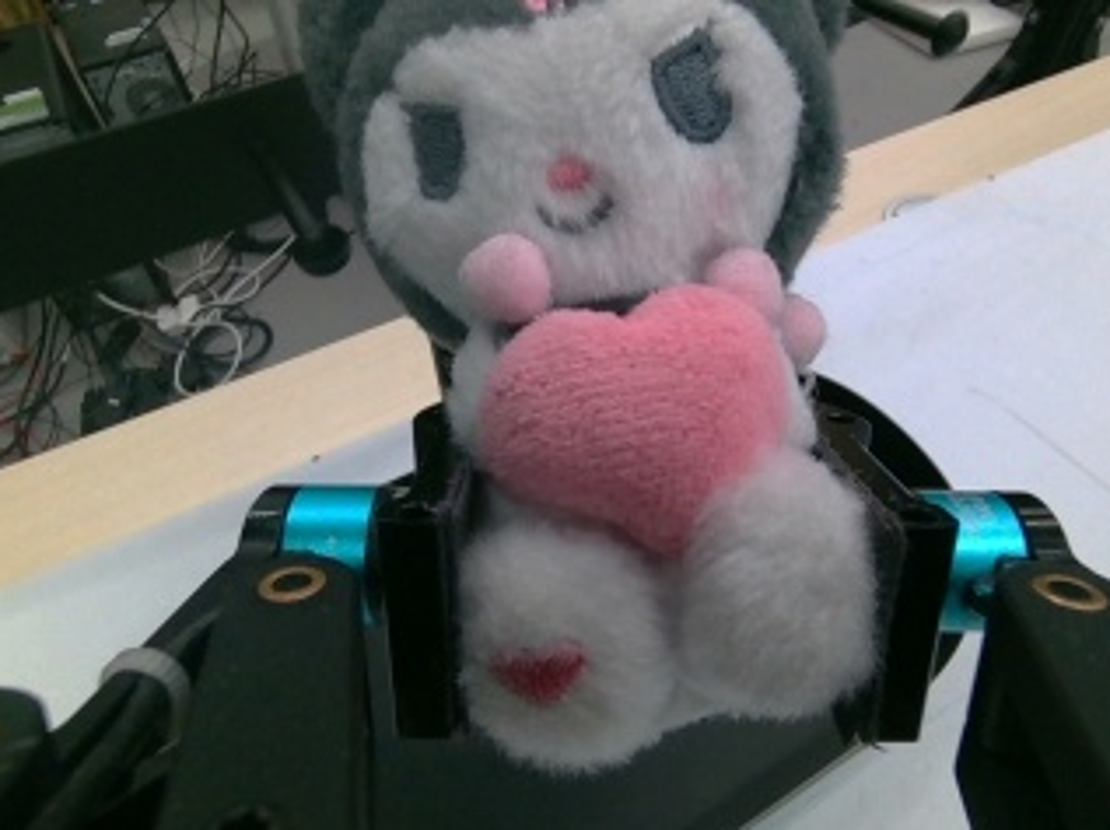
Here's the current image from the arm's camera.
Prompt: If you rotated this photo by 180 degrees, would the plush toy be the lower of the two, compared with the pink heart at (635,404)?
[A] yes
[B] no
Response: A

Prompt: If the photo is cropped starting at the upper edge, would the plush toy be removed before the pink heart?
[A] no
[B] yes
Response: B

